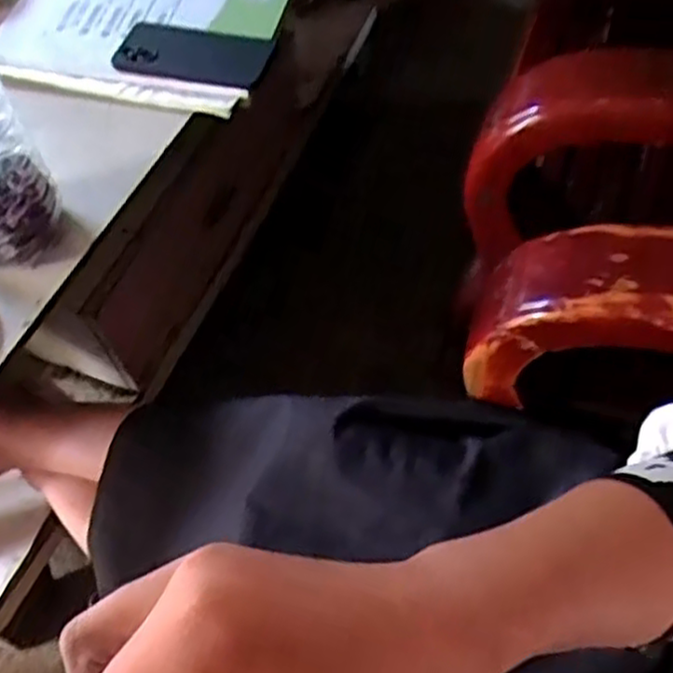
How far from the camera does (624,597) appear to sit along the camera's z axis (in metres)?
0.279

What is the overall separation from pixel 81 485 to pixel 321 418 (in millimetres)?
299

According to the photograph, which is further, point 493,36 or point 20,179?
point 493,36

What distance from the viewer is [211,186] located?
1141 mm

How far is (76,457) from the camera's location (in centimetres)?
70.8

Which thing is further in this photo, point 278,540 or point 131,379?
point 131,379

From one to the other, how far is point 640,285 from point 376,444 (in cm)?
21.3

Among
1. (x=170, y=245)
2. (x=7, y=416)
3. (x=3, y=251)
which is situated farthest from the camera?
(x=170, y=245)

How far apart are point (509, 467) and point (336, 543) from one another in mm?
133

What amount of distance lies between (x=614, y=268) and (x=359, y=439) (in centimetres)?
21.3

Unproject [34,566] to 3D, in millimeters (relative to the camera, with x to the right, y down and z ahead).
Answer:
(-339, 258, 827)

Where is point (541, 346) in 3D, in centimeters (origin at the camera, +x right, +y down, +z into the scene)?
(13.6, 0.7, 47.8)

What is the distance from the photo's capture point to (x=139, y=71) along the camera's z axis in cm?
75.2

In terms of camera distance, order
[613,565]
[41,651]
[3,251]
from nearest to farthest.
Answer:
[613,565], [3,251], [41,651]

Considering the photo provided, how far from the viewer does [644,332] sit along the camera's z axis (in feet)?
1.424

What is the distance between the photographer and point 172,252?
105.6 centimetres

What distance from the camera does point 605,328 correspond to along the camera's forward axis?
443 millimetres

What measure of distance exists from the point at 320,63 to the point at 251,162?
8.28 inches

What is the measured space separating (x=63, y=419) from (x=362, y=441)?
340 millimetres

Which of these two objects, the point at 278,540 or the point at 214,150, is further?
the point at 214,150

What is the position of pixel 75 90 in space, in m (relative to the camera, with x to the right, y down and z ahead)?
(-0.263, -0.248, 0.743)

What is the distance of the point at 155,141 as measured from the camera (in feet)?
2.319

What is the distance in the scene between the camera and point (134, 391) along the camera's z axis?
37.40 inches
